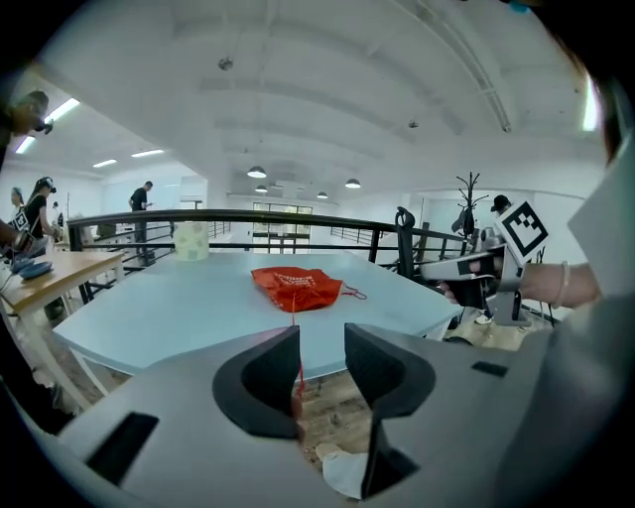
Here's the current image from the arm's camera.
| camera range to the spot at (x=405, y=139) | 10.1 ft |
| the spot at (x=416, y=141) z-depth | 10.0 ft |
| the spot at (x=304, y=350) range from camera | 0.8 ft |
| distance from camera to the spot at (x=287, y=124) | 10.3 ft |
